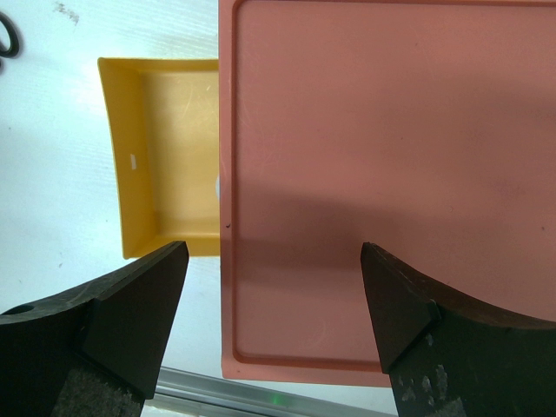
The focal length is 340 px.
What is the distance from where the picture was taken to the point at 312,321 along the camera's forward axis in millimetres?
165

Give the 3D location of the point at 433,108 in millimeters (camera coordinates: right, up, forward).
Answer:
(61, 41, 141)

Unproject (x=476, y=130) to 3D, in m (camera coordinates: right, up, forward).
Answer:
(0.080, 0.032, 0.142)

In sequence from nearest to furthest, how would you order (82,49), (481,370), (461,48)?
(481,370)
(461,48)
(82,49)

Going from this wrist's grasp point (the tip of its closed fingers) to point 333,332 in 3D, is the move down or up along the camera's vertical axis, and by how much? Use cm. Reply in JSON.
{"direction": "down", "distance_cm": 4.2}

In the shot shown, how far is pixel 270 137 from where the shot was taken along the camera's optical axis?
0.146 m

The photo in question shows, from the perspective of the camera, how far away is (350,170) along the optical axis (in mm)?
148

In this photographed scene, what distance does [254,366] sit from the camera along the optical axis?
0.555 feet

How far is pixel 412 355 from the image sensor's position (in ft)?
0.295

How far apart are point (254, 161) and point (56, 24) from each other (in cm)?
32.9

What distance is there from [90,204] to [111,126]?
0.419 ft

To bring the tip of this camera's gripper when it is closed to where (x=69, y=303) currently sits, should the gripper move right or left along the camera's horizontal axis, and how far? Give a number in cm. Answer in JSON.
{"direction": "left", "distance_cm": 4.6}

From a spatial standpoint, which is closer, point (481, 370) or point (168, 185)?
point (481, 370)

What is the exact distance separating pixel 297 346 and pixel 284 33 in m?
0.143

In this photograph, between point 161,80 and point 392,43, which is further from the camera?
point 161,80

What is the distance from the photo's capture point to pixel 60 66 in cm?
34.7

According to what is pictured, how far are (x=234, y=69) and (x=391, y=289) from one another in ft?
0.340

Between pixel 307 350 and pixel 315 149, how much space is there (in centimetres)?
9.8

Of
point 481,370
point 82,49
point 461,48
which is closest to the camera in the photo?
point 481,370

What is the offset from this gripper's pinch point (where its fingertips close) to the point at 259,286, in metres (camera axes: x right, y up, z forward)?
(-0.007, -0.019, 0.013)

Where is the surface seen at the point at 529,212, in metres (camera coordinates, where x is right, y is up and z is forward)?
(0.107, -0.003, 0.148)

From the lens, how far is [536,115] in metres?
0.139

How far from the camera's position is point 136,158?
34.0 cm

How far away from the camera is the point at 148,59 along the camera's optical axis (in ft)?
0.968

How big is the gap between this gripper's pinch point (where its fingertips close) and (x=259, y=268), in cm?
1.6

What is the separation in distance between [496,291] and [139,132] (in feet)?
1.080

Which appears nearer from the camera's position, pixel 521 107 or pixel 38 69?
pixel 521 107
